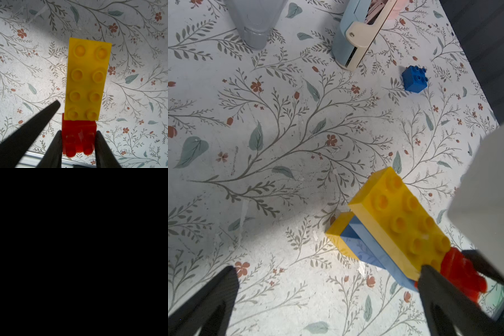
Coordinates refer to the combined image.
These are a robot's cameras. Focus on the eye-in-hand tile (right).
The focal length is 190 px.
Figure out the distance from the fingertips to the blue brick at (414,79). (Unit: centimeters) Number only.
31.6
